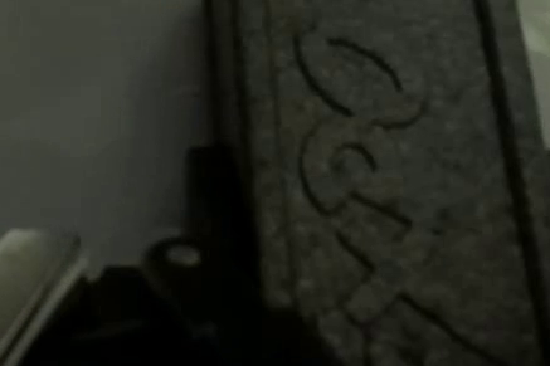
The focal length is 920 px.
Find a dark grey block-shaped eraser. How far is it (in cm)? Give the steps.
Location: (375, 89)
Opposite edges: (243, 179), (538, 120)
Apparent span = sqrt((538 - 243)**2 + (179 - 120)**2) = 301 px
Actual span ~ 4.6 cm
Distance from the camera = focal length * actual span / apparent span = 920 * 4.6 / 301 = 14.1 cm
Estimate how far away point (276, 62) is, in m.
0.139
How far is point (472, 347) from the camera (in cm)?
12.5
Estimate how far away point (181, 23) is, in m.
0.189
